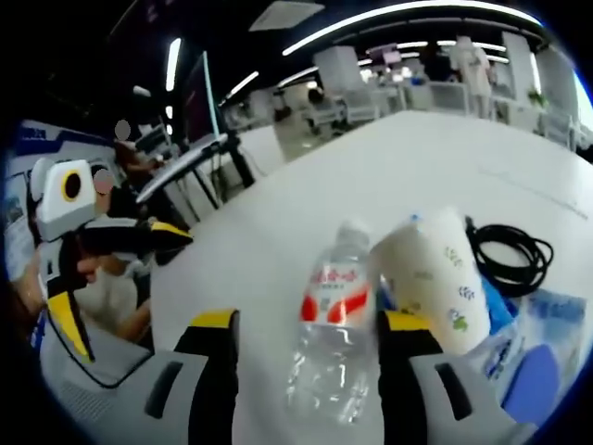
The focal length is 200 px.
Question: Which is at a greater distance from the camera, the white tabletop at (435, 167) or the surface at (181, 171)?
Answer: The surface at (181, 171)

Question: Which is at a greater distance from the camera, the surface at (296, 101) or the surface at (305, 284)?
Answer: The surface at (296, 101)

Question: Which is at a greater distance from the camera, the surface at (409, 330) or the surface at (249, 111)?
Answer: The surface at (249, 111)

Question: Which is at a greater distance from the camera, the surface at (278, 389) or the surface at (289, 60)?
Answer: The surface at (289, 60)

